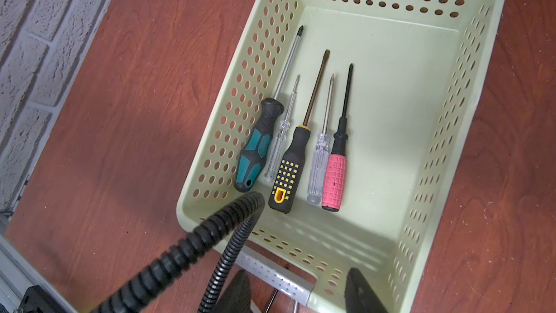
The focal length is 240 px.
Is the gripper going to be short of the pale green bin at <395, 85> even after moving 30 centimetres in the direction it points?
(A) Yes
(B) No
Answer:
B
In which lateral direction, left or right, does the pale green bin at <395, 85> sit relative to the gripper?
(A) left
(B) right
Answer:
B
